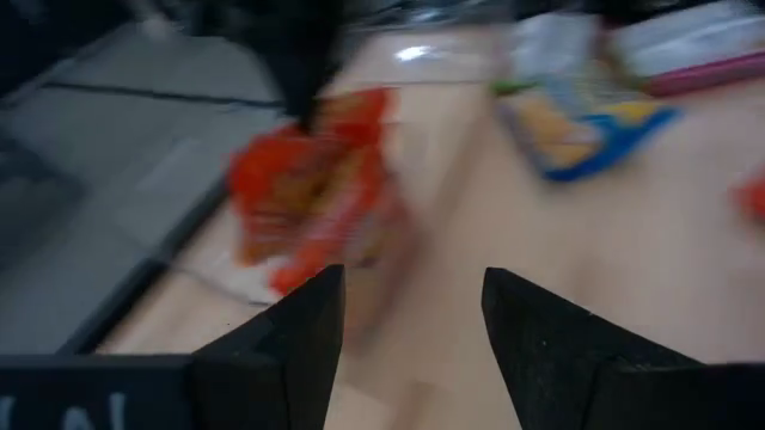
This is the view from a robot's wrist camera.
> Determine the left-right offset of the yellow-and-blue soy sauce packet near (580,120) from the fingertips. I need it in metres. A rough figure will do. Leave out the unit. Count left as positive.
-0.17
